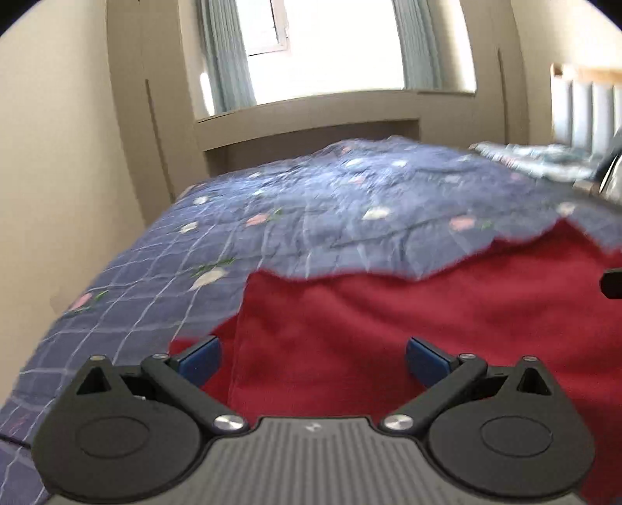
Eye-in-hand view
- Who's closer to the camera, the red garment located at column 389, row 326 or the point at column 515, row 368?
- Looks like the point at column 515, row 368.
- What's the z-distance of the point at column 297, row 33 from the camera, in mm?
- 1729 millimetres, roughly.
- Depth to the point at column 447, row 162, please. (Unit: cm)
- It's 72 centimetres away.
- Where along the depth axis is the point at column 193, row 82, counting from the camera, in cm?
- The depth is 144 centimetres.
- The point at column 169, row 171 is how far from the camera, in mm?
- Its depth is about 1612 millimetres.
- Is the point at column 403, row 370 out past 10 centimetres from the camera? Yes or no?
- yes
